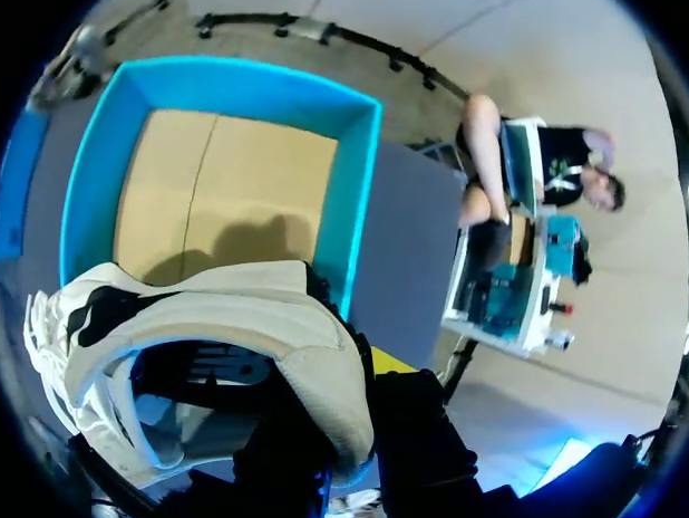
The surface at x=489, y=153 and the surface at x=471, y=374: distance? (Unit: centimetres)
Roughly 162.8 cm.
The surface at x=423, y=237 and the surface at x=245, y=332: distance? (Unit: centimetres)
Roughly 43.4 cm.
The surface at x=425, y=137 and the surface at x=222, y=142: distance? (Unit: centimetres)
Roughly 146.8 cm.
Which is closer to where the photo was taken from, the surface at x=222, y=142 or the surface at x=471, y=374?
The surface at x=222, y=142.
Find the distance between the surface at x=423, y=237 and the camera. (Unit: centimetres)
Roughly 45.8 cm.
Tell me how far into the scene the surface at x=245, y=332 sits, measured from the camera. (Unit: centimetres)
Roughly 7.7 cm.
